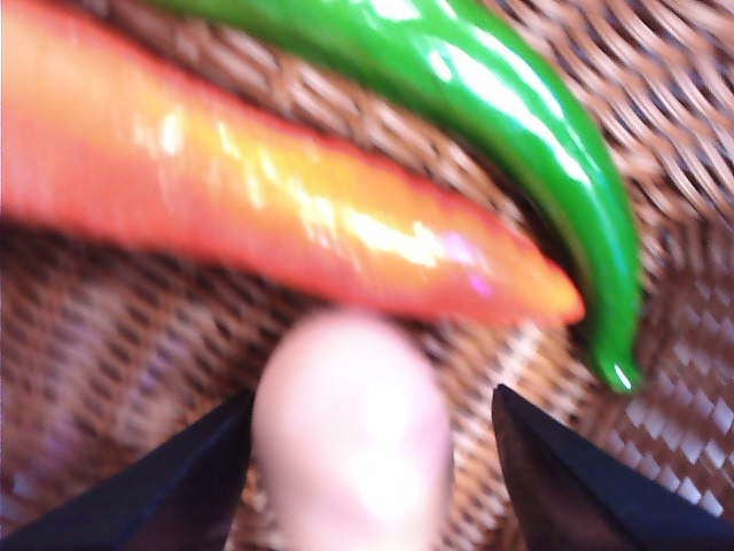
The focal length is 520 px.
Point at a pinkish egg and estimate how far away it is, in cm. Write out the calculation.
Pixel: (350, 431)
Endpoints: (252, 430), (450, 430)
Size in the image = 450 − 252 = 198 px
Physical size ≈ 4.0 cm
Distance from the camera = focal length × physical size ÷ size in the image = 520 × 4.0 ÷ 198 = 10.5 cm
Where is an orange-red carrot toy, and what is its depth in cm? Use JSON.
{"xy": [265, 207], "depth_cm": 9.9}
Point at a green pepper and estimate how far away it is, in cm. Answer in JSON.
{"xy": [516, 127], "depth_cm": 10.7}
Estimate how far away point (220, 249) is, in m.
0.104
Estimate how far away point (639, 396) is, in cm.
14.6
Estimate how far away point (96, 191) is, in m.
0.093
